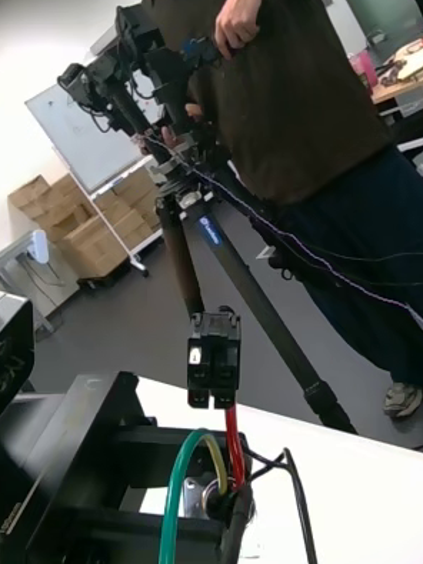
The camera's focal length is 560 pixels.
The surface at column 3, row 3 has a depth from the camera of 514.3 centimetres.
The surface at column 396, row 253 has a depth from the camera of 122.2 centimetres.
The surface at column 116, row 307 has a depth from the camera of 456.7 centimetres.
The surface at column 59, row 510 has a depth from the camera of 22.0 centimetres.
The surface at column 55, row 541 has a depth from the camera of 21.7 centimetres.
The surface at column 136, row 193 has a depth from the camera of 521.3 centimetres.
